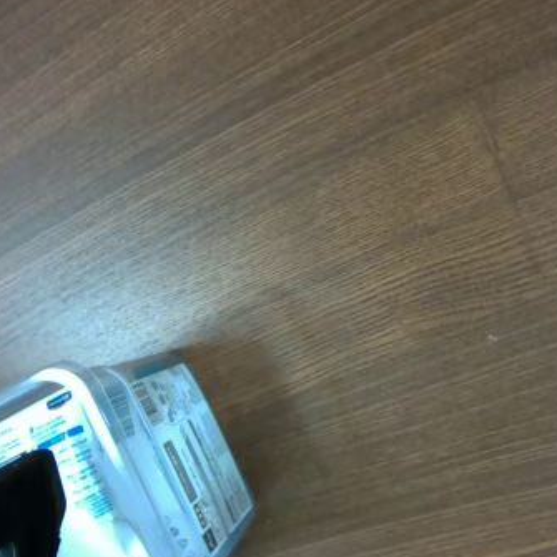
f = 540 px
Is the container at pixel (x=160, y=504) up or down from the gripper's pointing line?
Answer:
down
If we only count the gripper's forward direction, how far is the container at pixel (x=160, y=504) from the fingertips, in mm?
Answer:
103 mm
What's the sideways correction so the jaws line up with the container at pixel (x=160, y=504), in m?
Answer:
left by 0.077 m
